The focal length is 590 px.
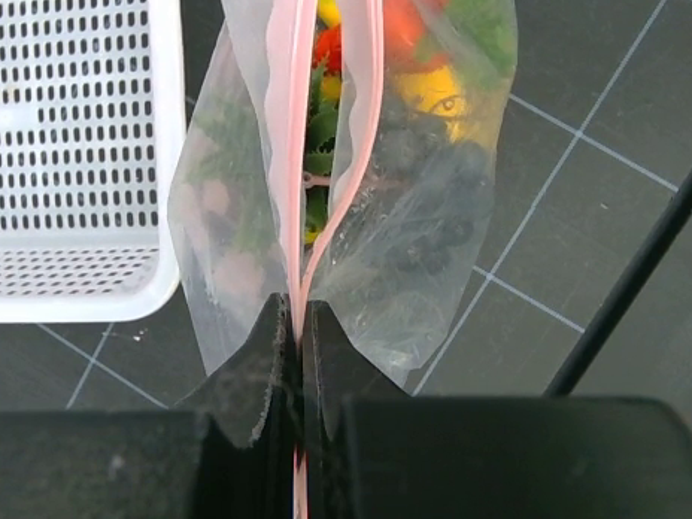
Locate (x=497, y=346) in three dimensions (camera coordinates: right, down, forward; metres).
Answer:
(0.102, 0.059, 0.405)

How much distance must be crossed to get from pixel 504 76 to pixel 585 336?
0.587 ft

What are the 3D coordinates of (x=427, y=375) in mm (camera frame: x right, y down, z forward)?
(56, 80, 412)

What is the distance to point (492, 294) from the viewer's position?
1.316ft

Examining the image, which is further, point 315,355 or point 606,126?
point 606,126

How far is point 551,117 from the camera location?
1.257ft

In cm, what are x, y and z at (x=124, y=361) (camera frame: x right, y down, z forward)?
(-16.8, 7.7, 43.7)

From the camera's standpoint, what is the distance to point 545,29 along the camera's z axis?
0.377 m

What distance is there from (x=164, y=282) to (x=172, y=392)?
15.1cm

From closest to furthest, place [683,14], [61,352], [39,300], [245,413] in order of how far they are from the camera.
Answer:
[245,413], [39,300], [683,14], [61,352]

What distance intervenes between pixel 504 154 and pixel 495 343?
0.418 ft

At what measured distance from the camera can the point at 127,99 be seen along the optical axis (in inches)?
15.95

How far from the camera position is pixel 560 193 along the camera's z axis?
389 millimetres

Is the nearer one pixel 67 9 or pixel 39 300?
pixel 39 300

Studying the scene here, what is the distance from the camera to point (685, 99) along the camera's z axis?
37.3cm

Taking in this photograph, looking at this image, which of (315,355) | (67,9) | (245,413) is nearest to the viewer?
(245,413)

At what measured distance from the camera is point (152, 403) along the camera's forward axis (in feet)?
1.438

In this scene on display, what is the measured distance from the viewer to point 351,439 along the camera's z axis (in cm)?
3.7

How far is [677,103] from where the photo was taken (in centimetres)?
37.4

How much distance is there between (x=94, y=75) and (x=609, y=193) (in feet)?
1.190

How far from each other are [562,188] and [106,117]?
1.048 ft

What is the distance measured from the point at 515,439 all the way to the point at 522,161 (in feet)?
1.238

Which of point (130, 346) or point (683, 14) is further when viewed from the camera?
point (130, 346)
